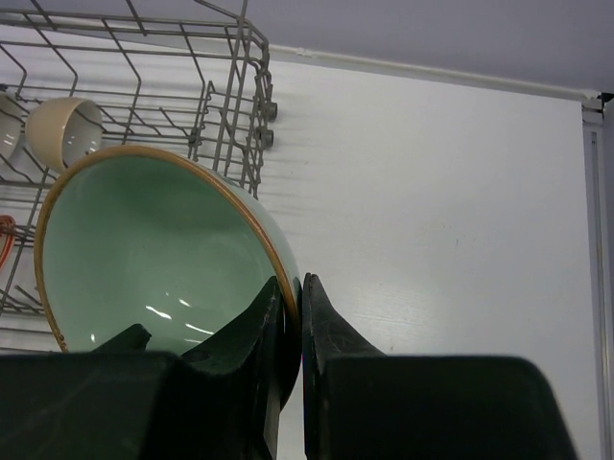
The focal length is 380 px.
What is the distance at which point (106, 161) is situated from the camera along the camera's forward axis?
0.459ft

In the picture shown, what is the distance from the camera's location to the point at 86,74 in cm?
64.7

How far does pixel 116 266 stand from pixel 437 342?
467mm

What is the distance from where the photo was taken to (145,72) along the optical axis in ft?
2.125

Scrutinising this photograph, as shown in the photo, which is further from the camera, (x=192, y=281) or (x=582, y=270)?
(x=582, y=270)

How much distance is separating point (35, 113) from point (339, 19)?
0.465 meters

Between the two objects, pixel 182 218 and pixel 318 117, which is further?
pixel 318 117

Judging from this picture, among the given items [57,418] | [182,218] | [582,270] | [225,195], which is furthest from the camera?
[582,270]

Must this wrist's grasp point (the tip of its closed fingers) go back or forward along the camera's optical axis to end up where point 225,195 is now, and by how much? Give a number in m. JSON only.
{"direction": "back", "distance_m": 0.022}

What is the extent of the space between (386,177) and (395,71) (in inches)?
8.24

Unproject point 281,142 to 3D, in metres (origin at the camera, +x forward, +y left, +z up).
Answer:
(0.623, 0.045, 0.149)

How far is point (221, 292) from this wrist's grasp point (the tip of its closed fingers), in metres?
0.051

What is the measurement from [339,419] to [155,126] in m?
0.659

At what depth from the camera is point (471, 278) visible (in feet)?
1.831

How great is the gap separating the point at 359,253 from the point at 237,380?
0.532m

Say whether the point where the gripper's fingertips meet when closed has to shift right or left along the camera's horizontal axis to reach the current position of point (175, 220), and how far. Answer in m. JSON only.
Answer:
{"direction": "left", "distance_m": 0.057}

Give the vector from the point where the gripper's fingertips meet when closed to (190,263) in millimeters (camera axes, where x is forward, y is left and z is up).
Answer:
(34, 52, 5)

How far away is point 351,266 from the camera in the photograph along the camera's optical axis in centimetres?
56.2

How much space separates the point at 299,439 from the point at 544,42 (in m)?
0.688

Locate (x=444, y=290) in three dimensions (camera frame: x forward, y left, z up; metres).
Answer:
(0.552, -0.198, -0.085)

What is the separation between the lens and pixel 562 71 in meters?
0.631

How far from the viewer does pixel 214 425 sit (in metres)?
0.045

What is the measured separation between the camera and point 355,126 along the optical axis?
0.632 m

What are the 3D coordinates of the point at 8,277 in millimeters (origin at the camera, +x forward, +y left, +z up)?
(531, 426, -63)

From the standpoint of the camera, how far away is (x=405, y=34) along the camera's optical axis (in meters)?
0.613

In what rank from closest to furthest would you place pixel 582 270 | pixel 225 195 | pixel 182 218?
pixel 225 195 → pixel 182 218 → pixel 582 270

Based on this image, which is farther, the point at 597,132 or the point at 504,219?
the point at 597,132
